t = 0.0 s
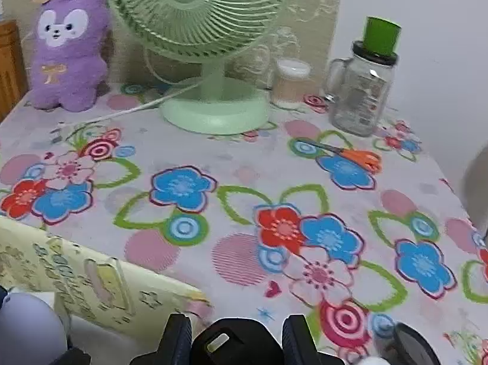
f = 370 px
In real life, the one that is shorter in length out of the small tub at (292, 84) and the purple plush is the small tub.
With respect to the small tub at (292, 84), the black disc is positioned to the right in the frame.
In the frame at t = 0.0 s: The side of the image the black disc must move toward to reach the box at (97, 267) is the left.
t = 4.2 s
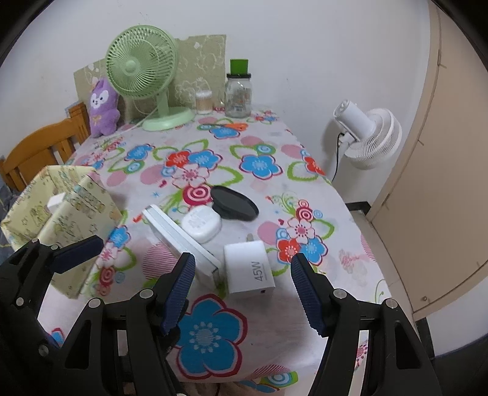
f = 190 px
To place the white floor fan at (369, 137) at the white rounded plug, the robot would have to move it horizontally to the left in the image.
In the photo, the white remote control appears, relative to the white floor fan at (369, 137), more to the left.
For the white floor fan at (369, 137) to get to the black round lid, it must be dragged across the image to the left.
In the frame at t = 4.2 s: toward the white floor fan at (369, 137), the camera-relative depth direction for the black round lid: farther
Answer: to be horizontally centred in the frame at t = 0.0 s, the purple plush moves right.
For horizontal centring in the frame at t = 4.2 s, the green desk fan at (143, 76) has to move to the right.
